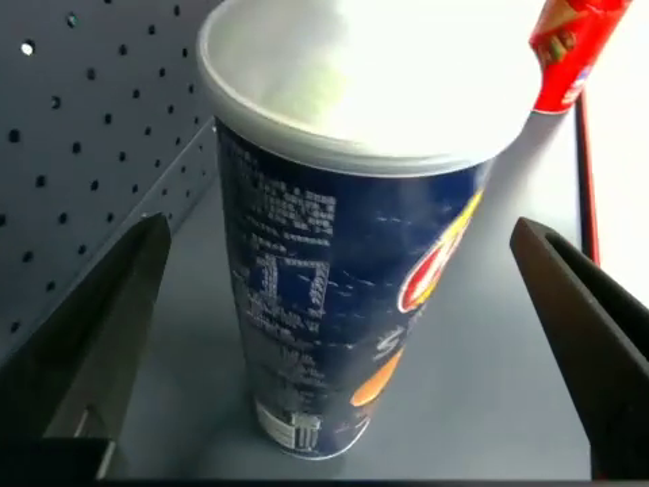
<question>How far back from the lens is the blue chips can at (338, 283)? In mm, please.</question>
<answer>107 millimetres</answer>
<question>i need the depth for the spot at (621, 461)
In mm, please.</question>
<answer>84 millimetres</answer>
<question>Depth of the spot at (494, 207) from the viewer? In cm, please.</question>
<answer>36.5 centimetres</answer>
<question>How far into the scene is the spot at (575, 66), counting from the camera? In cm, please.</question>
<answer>40.5 centimetres</answer>
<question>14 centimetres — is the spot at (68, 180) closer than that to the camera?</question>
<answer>No</answer>
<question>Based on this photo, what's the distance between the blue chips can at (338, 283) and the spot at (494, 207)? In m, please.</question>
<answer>0.292 metres</answer>
